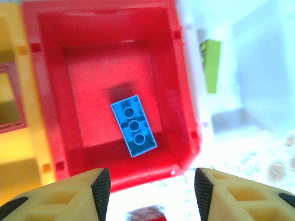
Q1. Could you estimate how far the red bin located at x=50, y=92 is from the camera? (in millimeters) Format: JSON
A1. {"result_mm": 132}

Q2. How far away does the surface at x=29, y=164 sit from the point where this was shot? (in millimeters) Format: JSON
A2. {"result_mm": 198}

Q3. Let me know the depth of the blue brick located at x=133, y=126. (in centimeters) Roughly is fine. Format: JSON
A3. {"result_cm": 20}

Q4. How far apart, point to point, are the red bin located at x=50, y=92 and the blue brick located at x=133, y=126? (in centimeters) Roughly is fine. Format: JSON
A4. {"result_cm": 10}

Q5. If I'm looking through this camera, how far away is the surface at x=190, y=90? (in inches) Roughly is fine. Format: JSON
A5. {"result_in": 6}

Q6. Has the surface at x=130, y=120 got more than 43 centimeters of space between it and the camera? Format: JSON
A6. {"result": false}

